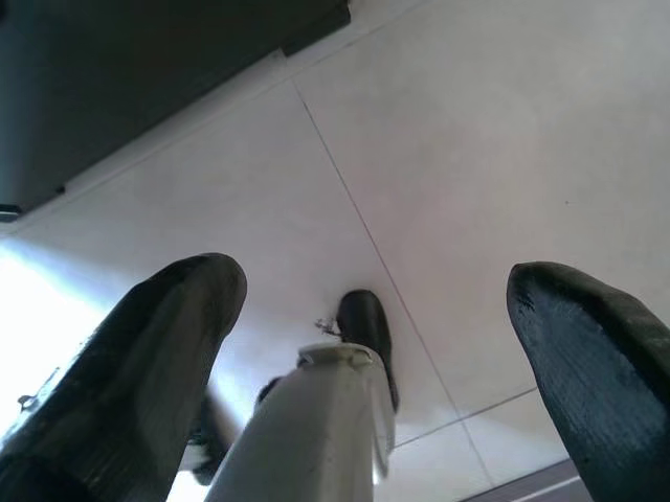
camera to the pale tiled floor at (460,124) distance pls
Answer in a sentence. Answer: The camera sees the pale tiled floor at (460,124) at a depth of 57.2 cm.
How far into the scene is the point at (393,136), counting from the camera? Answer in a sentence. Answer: The point at (393,136) has a depth from the camera of 58.6 cm.
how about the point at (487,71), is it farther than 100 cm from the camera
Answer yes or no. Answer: No.
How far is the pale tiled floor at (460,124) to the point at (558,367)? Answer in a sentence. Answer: The pale tiled floor at (460,124) and the point at (558,367) sit about 54.1 cm from each other.
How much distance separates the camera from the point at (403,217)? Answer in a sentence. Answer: The point at (403,217) lies at roughly 60.1 cm from the camera.
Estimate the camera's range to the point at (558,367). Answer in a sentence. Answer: The point at (558,367) lies at roughly 8.0 cm from the camera.
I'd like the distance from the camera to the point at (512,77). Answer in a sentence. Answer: From where the picture was taken, the point at (512,77) is about 55.6 cm away.
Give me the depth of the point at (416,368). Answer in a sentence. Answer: In camera coordinates, the point at (416,368) has a depth of 62.5 cm.
